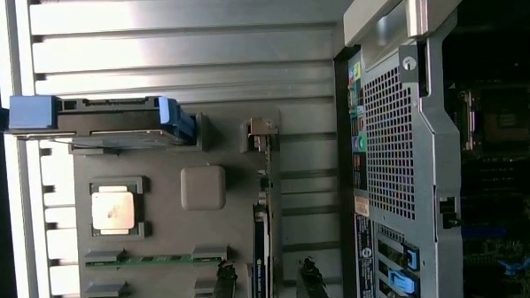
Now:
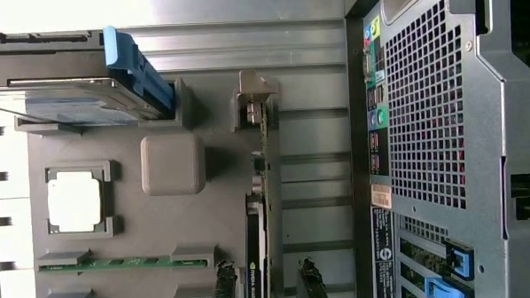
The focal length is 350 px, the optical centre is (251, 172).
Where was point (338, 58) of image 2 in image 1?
[328, 91]
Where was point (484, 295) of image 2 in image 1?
[425, 282]
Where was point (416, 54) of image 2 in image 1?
[385, 100]
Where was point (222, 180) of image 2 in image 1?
[232, 192]
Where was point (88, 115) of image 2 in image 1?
[129, 143]
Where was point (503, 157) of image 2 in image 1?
[434, 186]
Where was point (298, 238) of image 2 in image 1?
[295, 239]
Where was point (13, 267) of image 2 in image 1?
[60, 263]
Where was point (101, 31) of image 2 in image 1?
[156, 97]
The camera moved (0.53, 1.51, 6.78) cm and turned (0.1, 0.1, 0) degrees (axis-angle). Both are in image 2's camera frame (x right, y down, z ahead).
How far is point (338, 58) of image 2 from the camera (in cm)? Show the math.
In image 1: (328, 91)
Lens distortion: small
With the camera's turn undone = (328, 91) rotated by (-0.1, -0.1, 0) degrees = (327, 92)
Parallax in y = 92 - 58 = 34 px
Pixels from centre = 92 - 172 = -80 px
Depth = (focal length * move down - pixels from centre * move ahead) / parallax = (350 * 1.51 - (-80) * 6.78) / 34 = (528.5 - (-542.4)) / 34 = 1070.9 / 34 = 31.5 cm
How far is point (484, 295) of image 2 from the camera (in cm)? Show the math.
In image 1: (425, 282)
Lens distortion: small
With the camera's turn undone = (425, 282) rotated by (-0.1, -0.1, 0) degrees = (424, 283)
Parallax in x = 424 - 484 = -60 px
Pixels from centre = 424 - 251 = 173 px
Depth = (focal length * move right - pixels from centre * move ahead) / parallax = (350 * 0.53 - 173 * 6.78) / (-60) = (185.5 - 1172.94) / (-60) = -987.44 / (-60) = 16.5 cm
